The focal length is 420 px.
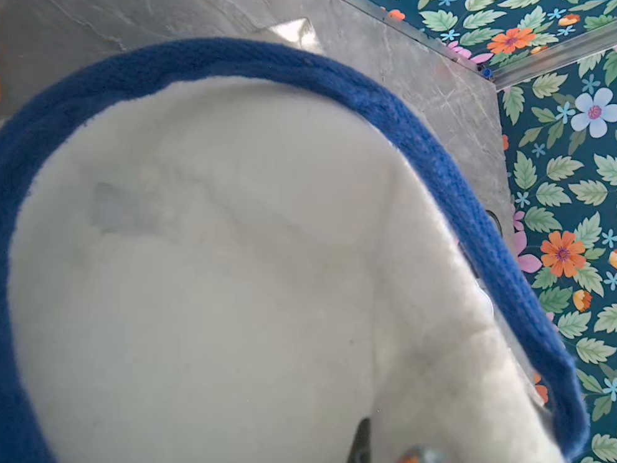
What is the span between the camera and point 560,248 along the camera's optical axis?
0.783 meters

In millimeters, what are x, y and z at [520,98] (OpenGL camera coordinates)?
(466, 275, -833)

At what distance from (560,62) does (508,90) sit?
126 mm

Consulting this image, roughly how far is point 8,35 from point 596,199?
33.94 inches

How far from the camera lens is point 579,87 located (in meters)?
0.734

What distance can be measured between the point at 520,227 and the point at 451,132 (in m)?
0.321

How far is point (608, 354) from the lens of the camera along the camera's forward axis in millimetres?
719

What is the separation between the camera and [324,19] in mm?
516

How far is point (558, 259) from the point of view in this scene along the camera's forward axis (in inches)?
31.10

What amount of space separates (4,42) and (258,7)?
22.6 cm

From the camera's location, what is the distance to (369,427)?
0.080 metres

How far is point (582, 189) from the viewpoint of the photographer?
2.432ft

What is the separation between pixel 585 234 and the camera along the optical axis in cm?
74.2

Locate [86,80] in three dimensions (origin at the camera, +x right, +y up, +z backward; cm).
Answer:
(-6.0, 4.0, -12.9)

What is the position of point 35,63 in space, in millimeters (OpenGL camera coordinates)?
(-188, 113, -333)

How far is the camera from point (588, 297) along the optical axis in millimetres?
746
